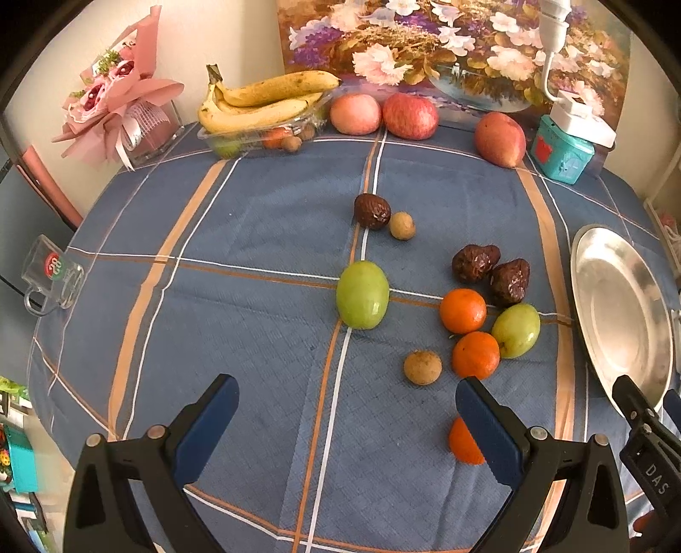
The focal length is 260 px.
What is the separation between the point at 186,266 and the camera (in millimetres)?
244

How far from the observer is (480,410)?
0.083 m

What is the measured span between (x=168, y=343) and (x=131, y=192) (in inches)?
14.35

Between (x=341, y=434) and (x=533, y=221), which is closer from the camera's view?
(x=341, y=434)

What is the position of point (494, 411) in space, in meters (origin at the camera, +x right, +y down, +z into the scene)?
(0.054, 0.040, 0.076)

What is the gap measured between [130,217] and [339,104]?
1.206ft

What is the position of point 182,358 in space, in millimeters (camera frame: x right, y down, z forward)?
(-147, 54, 201)

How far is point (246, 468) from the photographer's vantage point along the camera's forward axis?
0.159 meters

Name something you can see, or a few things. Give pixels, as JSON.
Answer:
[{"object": "pink bouquet", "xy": [115, 102]}]

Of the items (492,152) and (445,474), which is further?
(492,152)

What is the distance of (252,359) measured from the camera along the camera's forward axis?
0.649 ft

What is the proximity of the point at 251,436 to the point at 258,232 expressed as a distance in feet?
0.633

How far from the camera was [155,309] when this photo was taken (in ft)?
0.737

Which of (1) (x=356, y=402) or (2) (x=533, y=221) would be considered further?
(2) (x=533, y=221)

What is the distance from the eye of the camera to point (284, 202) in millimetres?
268

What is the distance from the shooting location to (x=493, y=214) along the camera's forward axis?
239 millimetres

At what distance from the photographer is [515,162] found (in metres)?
0.259

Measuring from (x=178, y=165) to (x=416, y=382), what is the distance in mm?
486
